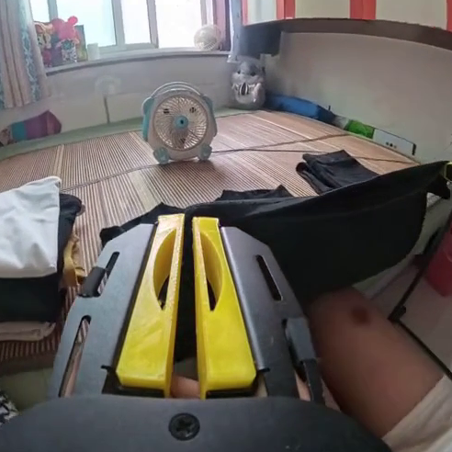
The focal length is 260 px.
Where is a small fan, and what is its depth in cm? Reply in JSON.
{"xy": [177, 119], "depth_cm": 99.1}
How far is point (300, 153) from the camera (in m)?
1.10
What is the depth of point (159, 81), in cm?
181.1
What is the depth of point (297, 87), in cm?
189.3
